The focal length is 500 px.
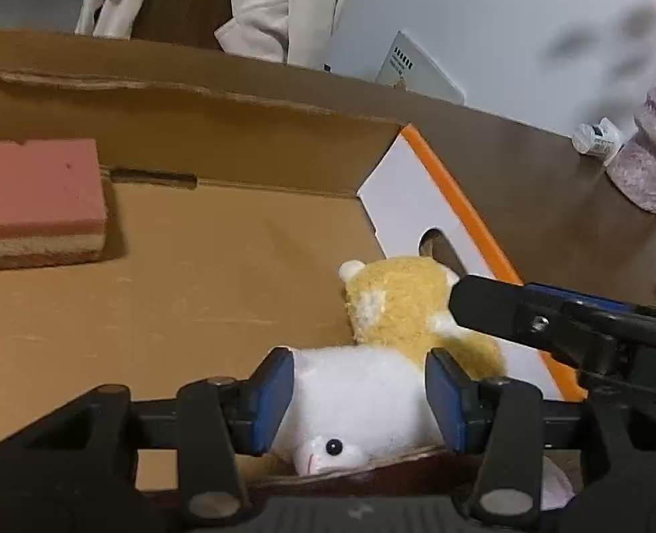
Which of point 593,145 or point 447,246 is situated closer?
point 447,246

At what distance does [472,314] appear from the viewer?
16.8cm

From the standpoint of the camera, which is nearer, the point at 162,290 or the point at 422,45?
the point at 162,290

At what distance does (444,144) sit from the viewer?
20.13 inches

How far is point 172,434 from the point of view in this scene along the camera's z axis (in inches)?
3.83

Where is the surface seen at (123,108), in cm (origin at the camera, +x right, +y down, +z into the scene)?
(-12.2, -9.1, 26.9)

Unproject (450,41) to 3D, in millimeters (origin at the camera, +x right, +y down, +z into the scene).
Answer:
(316, -587, 1187)

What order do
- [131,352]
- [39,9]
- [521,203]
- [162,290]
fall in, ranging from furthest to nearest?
[39,9]
[521,203]
[162,290]
[131,352]

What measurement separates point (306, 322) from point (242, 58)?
0.339 metres

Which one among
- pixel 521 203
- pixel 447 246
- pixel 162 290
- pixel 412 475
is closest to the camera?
pixel 412 475

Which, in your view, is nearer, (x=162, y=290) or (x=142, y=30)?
(x=162, y=290)

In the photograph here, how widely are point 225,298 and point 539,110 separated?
0.891 meters

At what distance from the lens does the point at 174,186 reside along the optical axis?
31.2cm

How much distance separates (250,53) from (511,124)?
54.0cm

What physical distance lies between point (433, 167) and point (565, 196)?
1.052 ft

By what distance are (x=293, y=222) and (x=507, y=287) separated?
194 mm

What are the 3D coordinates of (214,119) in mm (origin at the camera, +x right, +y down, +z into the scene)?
(-71, -89, 293)

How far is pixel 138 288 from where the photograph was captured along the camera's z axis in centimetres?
24.9

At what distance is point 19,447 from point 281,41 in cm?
97.6

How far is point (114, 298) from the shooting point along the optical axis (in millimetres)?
238

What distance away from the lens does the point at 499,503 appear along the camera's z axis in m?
0.061

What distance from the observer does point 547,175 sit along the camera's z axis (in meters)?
0.567

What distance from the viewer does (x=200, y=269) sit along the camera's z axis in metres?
0.274
